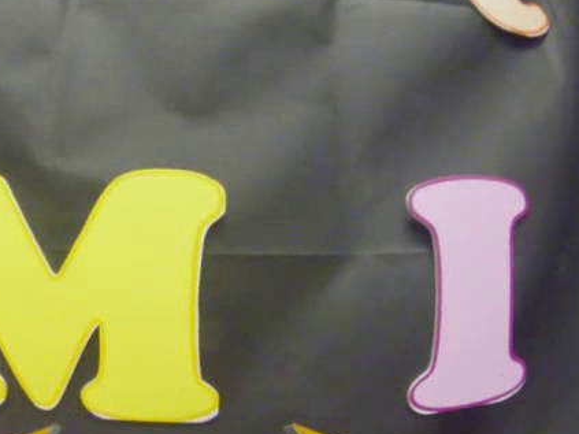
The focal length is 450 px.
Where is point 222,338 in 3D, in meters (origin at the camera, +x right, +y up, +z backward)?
(-0.064, -0.138, -0.419)

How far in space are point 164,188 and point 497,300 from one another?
397 millimetres

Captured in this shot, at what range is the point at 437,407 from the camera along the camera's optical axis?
1.439 ft

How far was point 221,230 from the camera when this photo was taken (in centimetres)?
43.3

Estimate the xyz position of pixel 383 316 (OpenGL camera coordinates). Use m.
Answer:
(0.104, -0.116, -0.448)

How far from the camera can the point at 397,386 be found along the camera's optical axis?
43.8cm

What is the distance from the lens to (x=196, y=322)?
41.4 centimetres

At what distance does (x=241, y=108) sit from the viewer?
18.39 inches

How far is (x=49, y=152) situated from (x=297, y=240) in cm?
28.0

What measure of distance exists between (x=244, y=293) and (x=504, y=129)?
0.402m

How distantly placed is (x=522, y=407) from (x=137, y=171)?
1.956 feet

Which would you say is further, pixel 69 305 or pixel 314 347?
pixel 314 347

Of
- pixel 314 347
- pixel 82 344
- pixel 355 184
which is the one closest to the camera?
pixel 82 344

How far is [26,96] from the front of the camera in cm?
40.9

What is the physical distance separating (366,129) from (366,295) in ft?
0.680

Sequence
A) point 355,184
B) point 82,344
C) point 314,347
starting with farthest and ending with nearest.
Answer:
point 355,184
point 314,347
point 82,344

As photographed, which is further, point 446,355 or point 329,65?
point 329,65

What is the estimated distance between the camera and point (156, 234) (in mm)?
416

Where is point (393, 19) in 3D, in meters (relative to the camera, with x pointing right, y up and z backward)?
(0.155, 0.297, -0.525)

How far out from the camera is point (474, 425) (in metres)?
0.462

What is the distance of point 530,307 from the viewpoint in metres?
0.480

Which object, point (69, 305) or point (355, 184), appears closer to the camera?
point (69, 305)

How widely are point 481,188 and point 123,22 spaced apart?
0.476 meters
